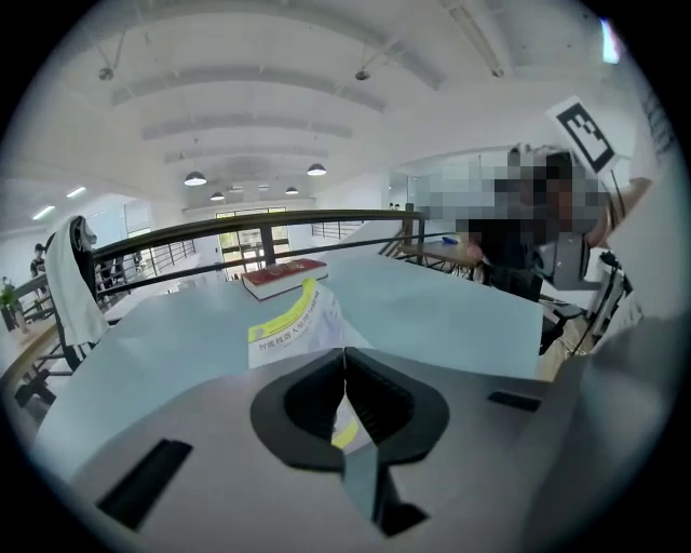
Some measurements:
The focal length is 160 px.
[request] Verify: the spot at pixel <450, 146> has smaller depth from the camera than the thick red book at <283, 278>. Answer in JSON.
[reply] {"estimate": false}
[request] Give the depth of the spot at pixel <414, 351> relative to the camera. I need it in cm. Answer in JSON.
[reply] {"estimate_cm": 26.8}
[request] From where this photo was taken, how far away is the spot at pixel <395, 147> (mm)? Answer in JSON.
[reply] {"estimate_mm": 3355}
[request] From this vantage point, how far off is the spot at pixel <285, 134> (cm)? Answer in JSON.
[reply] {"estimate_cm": 379.9}
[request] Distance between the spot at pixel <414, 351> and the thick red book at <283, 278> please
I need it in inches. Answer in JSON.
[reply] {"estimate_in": 17.6}
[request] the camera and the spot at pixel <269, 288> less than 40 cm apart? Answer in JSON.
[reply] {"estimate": false}
